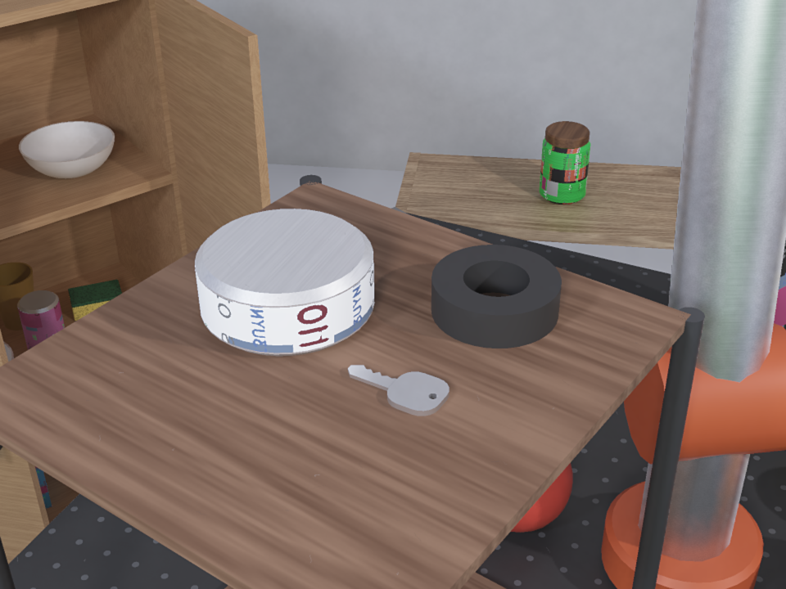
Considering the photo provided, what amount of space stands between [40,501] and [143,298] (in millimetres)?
1191

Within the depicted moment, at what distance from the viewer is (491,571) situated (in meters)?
0.750

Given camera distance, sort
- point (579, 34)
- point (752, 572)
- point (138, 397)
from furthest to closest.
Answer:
point (579, 34)
point (752, 572)
point (138, 397)

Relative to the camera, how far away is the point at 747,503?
801 mm

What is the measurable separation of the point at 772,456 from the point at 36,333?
1.316 meters

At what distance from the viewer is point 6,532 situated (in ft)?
5.524

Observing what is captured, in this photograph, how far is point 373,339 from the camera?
1.726 ft

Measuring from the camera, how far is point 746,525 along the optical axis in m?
0.735

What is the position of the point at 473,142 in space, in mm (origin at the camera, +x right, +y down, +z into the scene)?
(224, -423, 3087)

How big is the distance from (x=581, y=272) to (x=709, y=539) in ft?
1.309

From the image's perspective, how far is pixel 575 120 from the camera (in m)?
3.010

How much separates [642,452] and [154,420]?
0.325 meters

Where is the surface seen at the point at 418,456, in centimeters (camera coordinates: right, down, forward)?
(1.1, 6.7, 45.8)

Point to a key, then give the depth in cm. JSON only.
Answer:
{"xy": [407, 389], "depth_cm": 48.9}

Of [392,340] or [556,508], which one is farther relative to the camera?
[556,508]

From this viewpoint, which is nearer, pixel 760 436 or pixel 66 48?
pixel 760 436

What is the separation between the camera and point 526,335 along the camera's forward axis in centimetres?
51.8

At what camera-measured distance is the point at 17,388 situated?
1.631 feet

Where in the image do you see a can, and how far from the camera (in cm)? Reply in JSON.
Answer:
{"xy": [285, 281], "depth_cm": 50.4}
